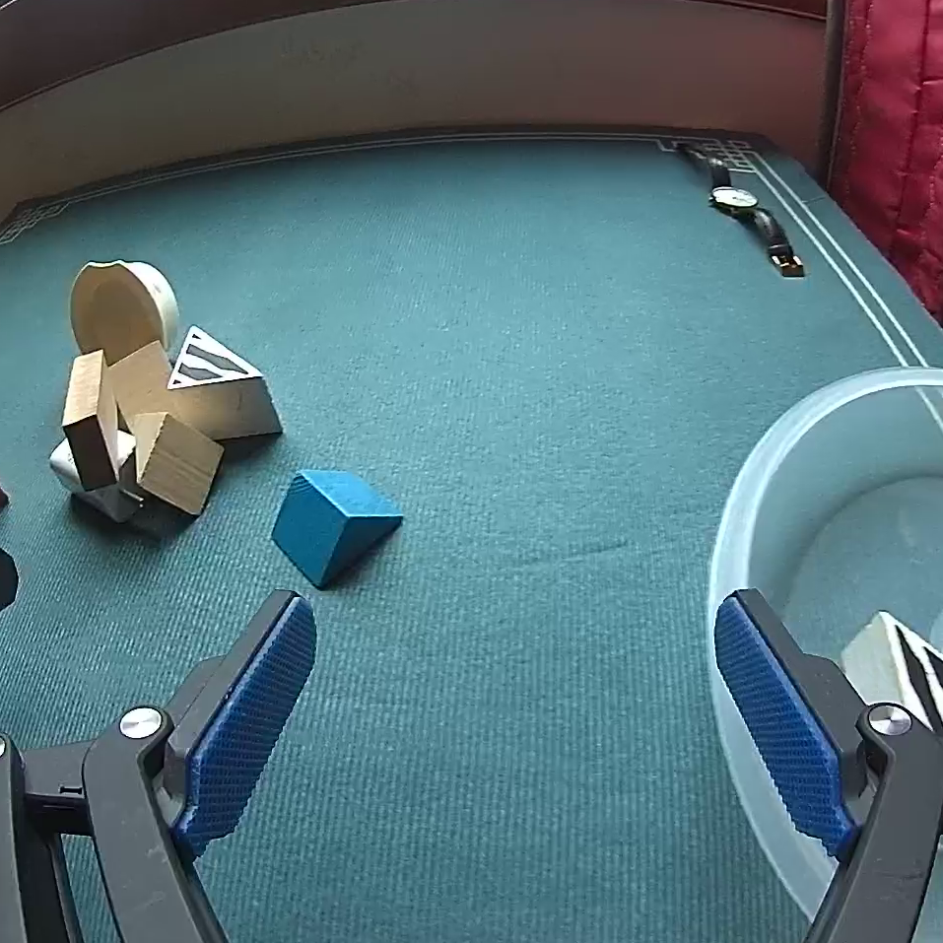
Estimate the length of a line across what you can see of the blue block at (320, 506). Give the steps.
True size ≈ 3.4 cm
Opposite edges: (295, 478), (363, 555)
Size in the image = √((363 − 295)² + (555 − 478)²) = 103 px
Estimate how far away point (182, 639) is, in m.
0.167
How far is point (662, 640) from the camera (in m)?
0.168
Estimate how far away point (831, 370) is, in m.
0.252
